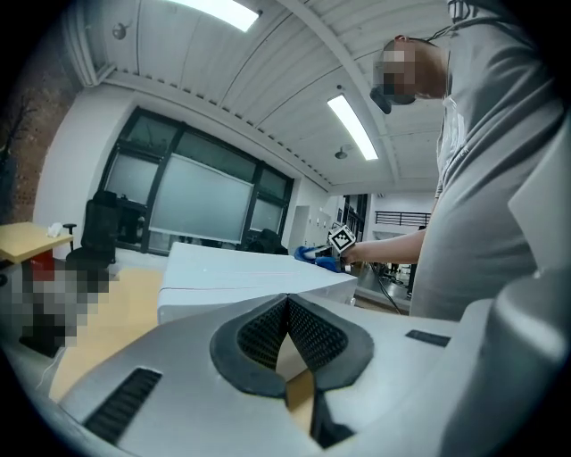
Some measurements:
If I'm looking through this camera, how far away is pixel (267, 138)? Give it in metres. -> 2.29 metres
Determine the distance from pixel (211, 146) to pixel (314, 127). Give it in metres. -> 1.85 metres
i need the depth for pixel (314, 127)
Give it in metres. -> 1.86 metres
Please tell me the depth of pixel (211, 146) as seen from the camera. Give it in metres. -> 2.08 metres
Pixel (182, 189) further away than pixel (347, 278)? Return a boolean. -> true
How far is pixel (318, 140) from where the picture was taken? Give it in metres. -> 2.15 metres
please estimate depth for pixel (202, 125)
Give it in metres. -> 1.71 metres
